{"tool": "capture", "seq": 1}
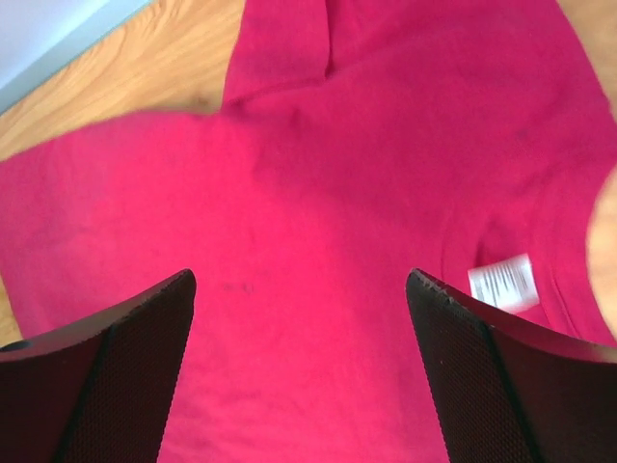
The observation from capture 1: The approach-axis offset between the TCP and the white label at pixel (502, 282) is 4.3 centimeters.
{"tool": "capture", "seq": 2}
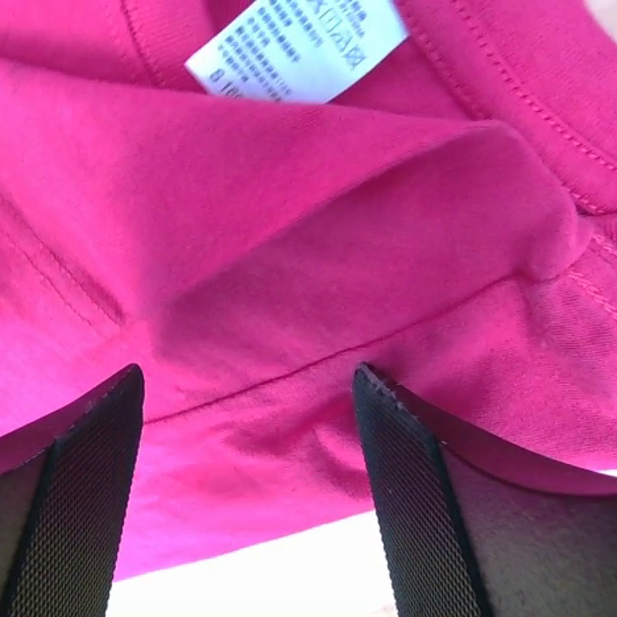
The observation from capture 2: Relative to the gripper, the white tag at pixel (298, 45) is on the right.
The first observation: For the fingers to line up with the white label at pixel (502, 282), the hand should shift 12.3 centimeters right.
